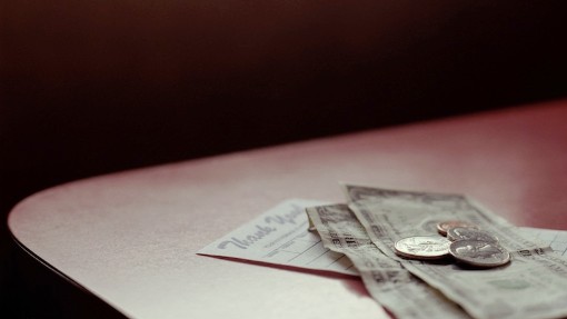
Input: What's the depth to the white receipt at (310, 252) in mm? Format: JSON
Output: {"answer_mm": 492}
Input: Give the depth of the creased banknote at (493, 287) relative to the camera. Answer in mm. Format: JSON
Output: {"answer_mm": 446}
Input: Using depth, how far is the creased banknote at (493, 287) from the small silver coin at (479, 253) in mm? Format: JSON
Output: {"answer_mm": 30}
Input: Where along the depth axis is the small silver coin at (479, 253), counting from the camera in mm? Format: JSON
Output: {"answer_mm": 474}
